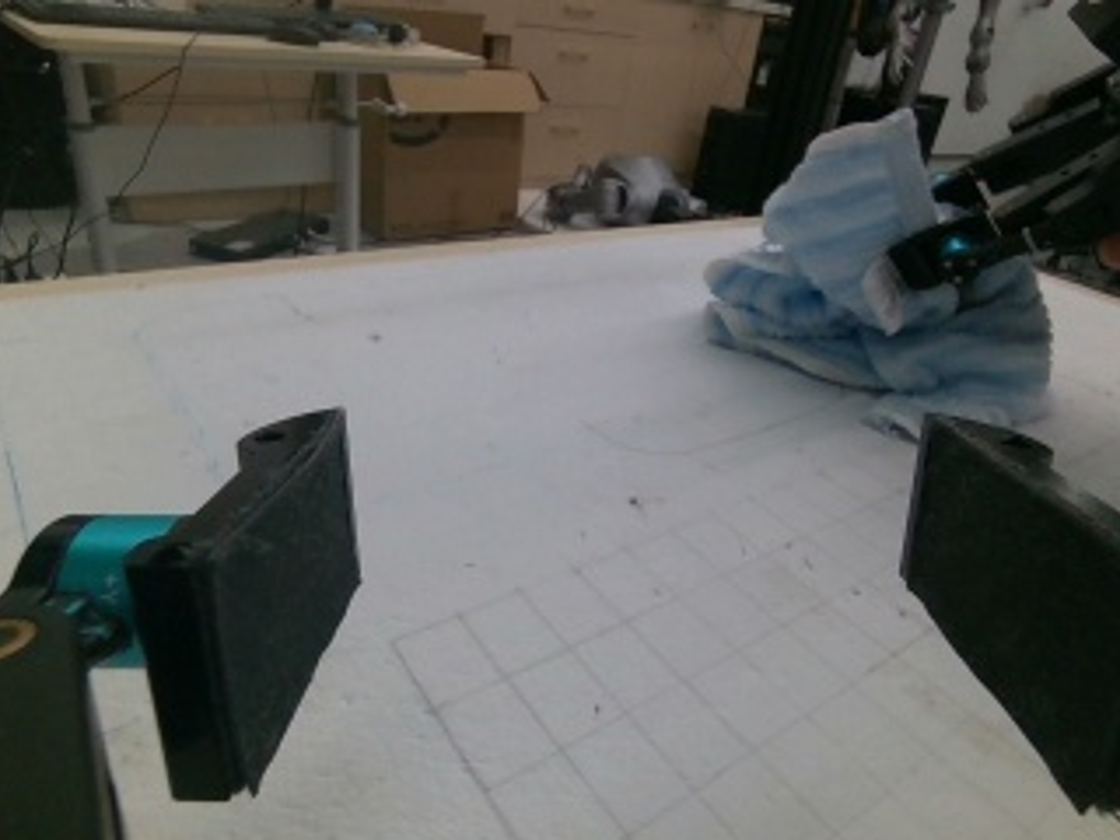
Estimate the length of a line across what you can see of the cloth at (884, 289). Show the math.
True size ≈ 16.2 cm
Edges: (774, 195), (1035, 418)
Apparent size = sqrt((1035 - 774)^2 + (418 - 195)^2) = 343 px
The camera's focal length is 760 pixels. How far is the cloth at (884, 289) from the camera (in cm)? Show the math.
Distance from the camera = focal length * true size / apparent size = 760 * 16.2 / 343 = 35.9 cm
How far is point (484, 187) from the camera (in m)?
2.49
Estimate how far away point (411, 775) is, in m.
0.16
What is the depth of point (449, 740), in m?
0.17
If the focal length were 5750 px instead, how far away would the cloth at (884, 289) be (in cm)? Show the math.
Distance from the camera = focal length * true size / apparent size = 5750 * 16.2 / 343 = 271.6 cm
